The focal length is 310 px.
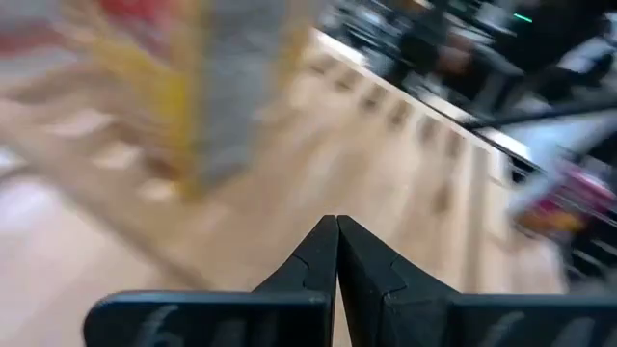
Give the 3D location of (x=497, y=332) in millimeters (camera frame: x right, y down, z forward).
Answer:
(22, 18, 36)

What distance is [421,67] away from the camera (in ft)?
1.821

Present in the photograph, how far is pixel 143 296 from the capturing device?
34mm

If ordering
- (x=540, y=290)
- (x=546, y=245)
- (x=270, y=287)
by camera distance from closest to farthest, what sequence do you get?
(x=270, y=287), (x=540, y=290), (x=546, y=245)

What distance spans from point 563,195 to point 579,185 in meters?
0.025

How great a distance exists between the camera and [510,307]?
35 millimetres

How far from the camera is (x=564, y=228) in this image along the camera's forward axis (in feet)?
1.628

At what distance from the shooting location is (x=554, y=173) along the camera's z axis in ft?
1.494

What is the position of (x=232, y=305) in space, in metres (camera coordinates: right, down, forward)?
(-0.009, 0.014, 0.034)

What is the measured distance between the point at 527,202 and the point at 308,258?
0.551m

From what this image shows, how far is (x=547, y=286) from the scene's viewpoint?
0.464 m

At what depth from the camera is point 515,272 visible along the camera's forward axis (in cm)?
45.7

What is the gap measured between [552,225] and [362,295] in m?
0.575

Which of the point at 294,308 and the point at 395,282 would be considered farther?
the point at 395,282

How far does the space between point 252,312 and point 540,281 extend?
0.574 metres

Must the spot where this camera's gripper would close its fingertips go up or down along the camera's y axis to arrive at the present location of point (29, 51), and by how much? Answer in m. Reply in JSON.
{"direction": "up", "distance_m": 0.083}

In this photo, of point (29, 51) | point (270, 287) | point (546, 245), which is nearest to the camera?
point (270, 287)

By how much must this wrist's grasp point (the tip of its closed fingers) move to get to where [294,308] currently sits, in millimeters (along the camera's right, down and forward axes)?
(-12, -4, -75)

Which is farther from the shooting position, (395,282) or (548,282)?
(548,282)

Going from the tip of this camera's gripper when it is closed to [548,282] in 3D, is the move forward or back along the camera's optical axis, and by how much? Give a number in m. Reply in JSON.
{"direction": "forward", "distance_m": 0.360}

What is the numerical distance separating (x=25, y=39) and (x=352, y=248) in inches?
7.86

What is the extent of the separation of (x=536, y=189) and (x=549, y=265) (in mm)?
130

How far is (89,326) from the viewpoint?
35 mm

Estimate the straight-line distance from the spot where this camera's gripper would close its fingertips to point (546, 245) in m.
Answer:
0.583

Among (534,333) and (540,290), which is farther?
(540,290)

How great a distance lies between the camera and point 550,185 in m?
0.462

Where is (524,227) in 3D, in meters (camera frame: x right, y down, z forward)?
(0.365, 0.088, 0.527)
